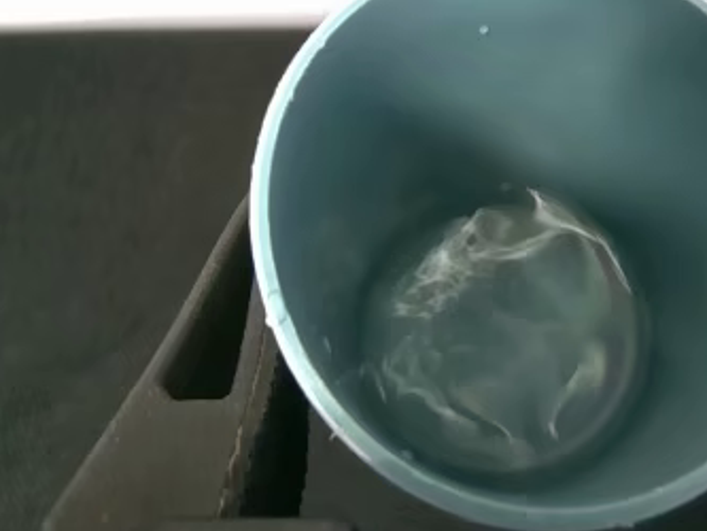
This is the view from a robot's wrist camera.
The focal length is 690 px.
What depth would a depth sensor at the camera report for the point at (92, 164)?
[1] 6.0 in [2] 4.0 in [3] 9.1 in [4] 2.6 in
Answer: [3]
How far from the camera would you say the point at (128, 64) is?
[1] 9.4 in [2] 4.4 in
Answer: [1]
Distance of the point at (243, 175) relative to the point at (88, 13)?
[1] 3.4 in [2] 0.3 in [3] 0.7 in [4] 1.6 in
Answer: [1]
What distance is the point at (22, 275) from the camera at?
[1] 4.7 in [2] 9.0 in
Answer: [2]
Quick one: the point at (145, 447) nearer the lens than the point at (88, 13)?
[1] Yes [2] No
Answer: [1]
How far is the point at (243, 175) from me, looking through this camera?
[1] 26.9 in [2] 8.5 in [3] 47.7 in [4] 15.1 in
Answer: [2]
